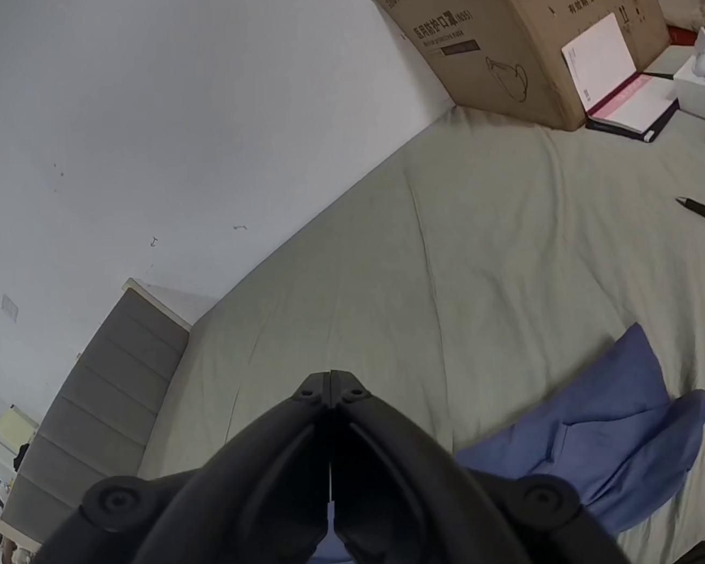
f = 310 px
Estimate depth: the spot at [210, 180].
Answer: Approximately 100.5 cm.
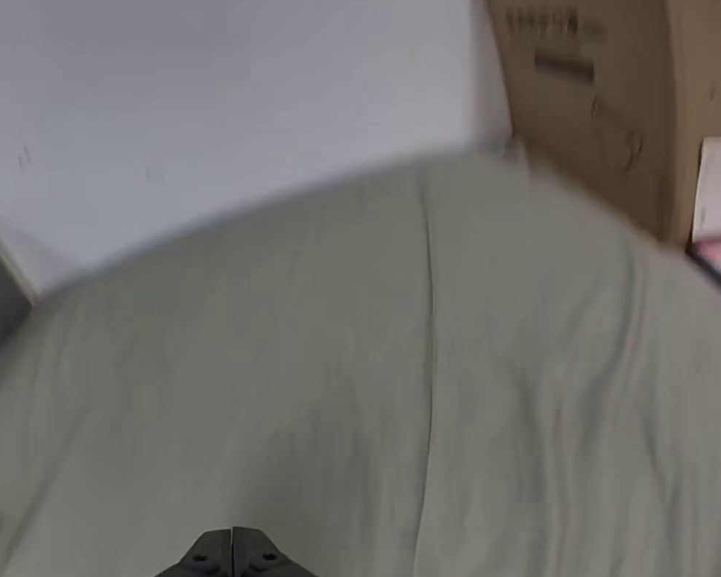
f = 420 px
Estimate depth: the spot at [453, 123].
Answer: Approximately 103.6 cm.
